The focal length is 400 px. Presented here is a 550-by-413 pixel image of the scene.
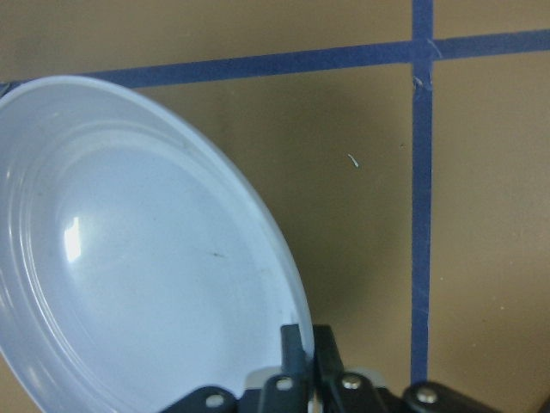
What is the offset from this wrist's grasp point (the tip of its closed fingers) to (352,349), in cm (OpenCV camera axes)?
(3.4, 2.8, 7.8)

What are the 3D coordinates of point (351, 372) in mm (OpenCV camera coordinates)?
(22, 50, 120)

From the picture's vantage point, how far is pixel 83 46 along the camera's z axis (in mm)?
205

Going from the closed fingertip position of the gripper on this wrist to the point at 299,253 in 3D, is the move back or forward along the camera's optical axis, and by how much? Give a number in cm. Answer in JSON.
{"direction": "forward", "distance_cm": 6.5}

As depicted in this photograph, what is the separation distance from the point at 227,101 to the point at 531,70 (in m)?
0.151

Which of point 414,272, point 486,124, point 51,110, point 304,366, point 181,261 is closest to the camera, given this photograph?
point 304,366

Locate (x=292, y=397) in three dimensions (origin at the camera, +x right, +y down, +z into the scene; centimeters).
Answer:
(0.4, 5.1, 10.7)

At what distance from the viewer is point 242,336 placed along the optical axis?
17.7 centimetres

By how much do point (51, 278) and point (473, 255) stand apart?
22.3 centimetres

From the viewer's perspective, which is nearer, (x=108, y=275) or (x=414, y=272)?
(x=108, y=275)

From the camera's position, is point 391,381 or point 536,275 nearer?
point 536,275

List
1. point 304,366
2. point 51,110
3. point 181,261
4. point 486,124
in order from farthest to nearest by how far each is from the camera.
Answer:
point 486,124, point 181,261, point 51,110, point 304,366

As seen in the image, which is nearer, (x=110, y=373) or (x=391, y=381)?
(x=110, y=373)

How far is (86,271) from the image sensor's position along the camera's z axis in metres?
0.198

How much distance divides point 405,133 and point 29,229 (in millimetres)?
192

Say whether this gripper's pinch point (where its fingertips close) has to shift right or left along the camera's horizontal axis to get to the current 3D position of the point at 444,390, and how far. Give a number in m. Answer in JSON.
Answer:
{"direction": "right", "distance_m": 0.033}

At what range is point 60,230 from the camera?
19.2 centimetres

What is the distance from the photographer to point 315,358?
5.45 inches

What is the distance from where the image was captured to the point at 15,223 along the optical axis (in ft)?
0.624

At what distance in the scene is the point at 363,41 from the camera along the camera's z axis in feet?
0.643

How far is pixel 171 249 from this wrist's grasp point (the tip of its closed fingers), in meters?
0.073

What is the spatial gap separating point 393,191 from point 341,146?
0.037 m

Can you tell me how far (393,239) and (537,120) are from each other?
9.3cm

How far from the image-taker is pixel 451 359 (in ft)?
0.774

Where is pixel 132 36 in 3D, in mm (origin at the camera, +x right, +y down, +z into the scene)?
(-73, -86, 202)

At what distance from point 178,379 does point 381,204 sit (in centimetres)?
13.8

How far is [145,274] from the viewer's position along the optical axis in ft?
0.619
